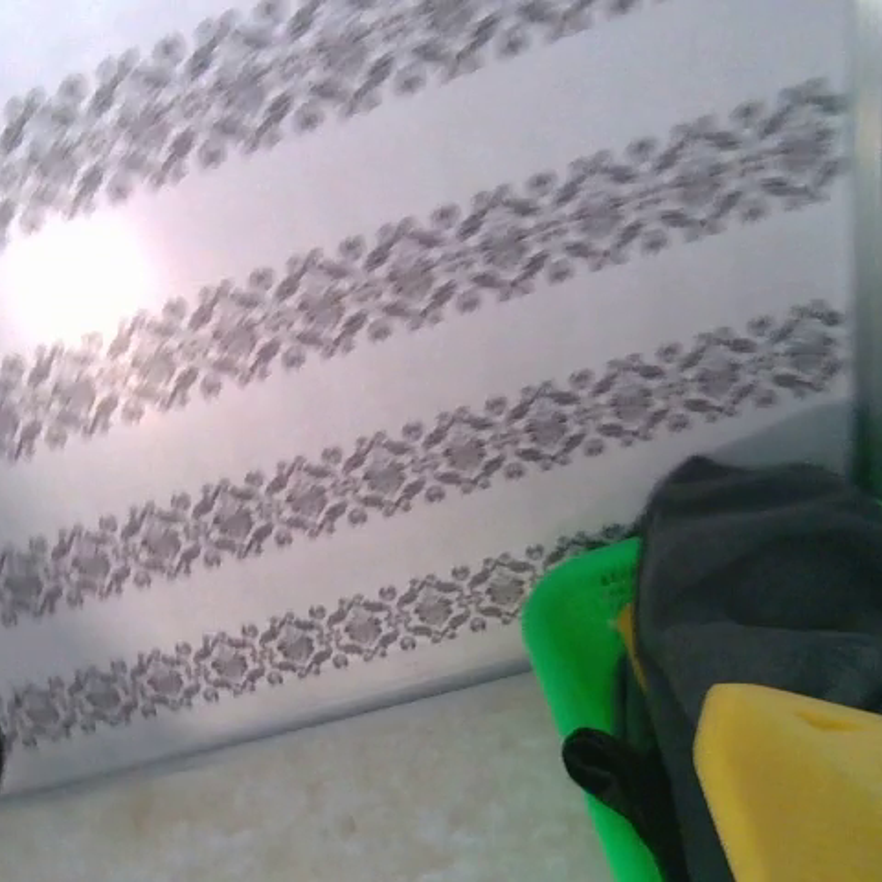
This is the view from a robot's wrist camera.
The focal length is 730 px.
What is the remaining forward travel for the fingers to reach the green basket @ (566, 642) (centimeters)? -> 32
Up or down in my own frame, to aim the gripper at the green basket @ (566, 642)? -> down
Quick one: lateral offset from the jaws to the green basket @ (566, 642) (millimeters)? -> right: 152
